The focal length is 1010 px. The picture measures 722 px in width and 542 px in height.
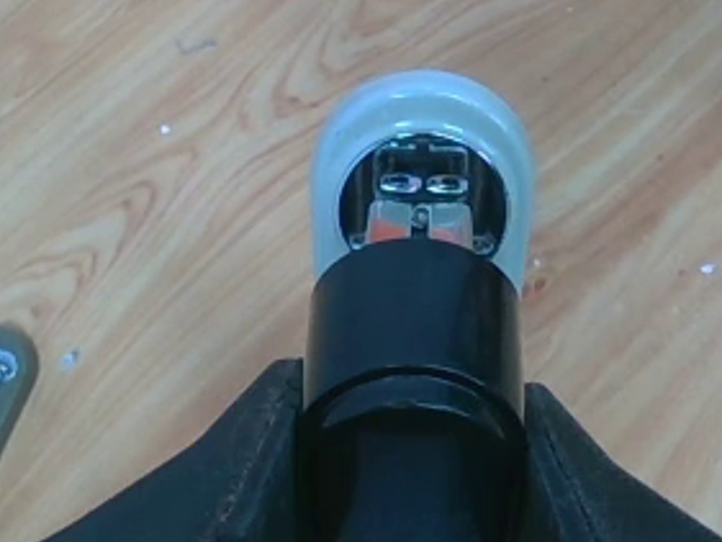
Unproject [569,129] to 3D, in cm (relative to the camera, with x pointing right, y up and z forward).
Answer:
(6.6, 4.5, 31.7)

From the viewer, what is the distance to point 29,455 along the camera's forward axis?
1.085 feet

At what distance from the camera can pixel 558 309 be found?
0.305 m

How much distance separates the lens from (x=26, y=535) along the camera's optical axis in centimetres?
32.5

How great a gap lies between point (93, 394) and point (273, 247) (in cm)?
7.5

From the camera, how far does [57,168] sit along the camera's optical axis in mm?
353

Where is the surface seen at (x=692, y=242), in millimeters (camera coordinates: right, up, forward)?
(101, 9, 301)

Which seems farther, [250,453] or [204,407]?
[204,407]

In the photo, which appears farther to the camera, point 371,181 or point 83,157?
point 83,157

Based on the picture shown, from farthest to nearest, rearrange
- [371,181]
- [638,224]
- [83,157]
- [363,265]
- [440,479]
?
[83,157] → [638,224] → [371,181] → [363,265] → [440,479]

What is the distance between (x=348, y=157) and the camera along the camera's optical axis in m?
0.157

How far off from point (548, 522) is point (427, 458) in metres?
0.021

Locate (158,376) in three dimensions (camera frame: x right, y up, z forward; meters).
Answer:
(-0.065, -0.034, 0.328)

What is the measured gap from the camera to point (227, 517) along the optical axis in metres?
0.090

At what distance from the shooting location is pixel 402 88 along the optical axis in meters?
0.155

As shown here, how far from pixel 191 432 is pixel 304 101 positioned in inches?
4.52

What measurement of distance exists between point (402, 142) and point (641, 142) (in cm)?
17.8

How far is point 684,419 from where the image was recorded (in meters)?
0.290

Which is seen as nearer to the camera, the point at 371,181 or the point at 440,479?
the point at 440,479

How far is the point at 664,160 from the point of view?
30.9 centimetres

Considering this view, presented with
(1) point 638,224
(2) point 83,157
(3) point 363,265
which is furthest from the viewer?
(2) point 83,157

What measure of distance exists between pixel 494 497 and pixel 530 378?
0.210 meters

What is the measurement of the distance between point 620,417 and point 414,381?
0.195m
